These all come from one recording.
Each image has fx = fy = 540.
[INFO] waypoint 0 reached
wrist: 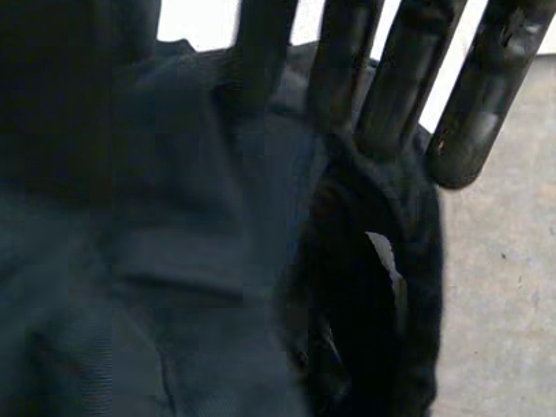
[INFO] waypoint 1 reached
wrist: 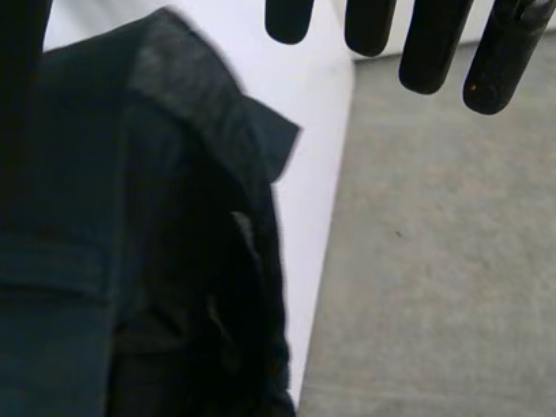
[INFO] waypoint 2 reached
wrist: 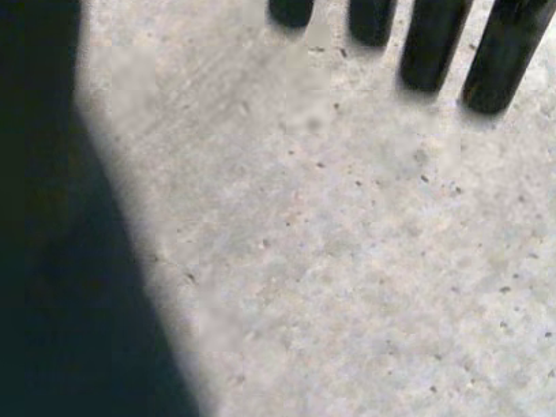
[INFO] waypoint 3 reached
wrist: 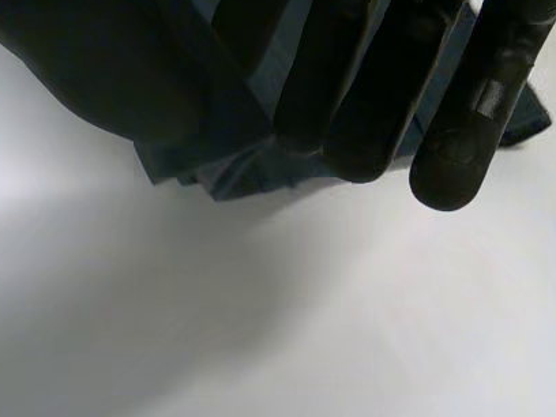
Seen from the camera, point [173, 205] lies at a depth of 0.226 meters.
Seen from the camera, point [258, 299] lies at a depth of 0.225 meters.
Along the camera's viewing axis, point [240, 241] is 0.234 meters out.
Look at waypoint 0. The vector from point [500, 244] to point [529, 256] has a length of 0.038 meters.
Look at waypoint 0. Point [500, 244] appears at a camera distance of 0.681 meters.
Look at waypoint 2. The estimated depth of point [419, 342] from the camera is 0.481 meters.
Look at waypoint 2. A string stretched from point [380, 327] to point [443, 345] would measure 0.057 meters.
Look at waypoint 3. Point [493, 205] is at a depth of 0.349 meters.
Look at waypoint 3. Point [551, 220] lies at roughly 0.378 meters from the camera.
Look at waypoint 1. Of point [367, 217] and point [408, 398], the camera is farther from point [367, 217].
